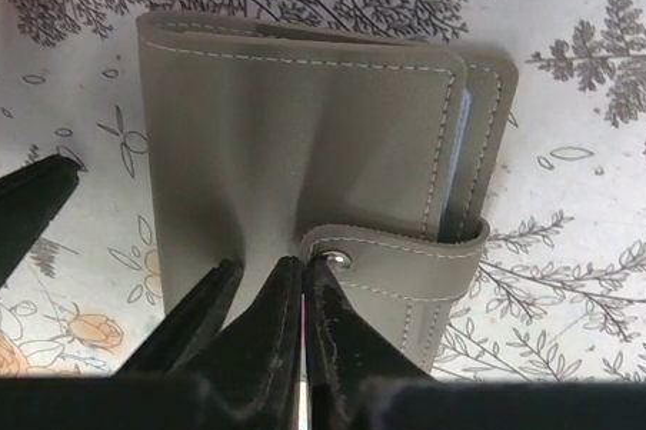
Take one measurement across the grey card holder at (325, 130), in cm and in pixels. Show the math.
Real size ≈ 8.3 cm
Edges: (150, 153), (479, 215)
Apparent size = √((479 − 150)² + (215 − 153)²) = 335 px
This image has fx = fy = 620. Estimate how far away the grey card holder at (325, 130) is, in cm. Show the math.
Distance = focal length × real size ÷ apparent size = 620 × 8.3 ÷ 335 = 15.4 cm
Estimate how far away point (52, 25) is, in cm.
14.6
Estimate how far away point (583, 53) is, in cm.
13.0
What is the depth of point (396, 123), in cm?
13.5
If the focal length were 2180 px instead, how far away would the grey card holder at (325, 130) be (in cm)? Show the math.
Distance = focal length × real size ÷ apparent size = 2180 × 8.3 ÷ 335 = 54.0 cm
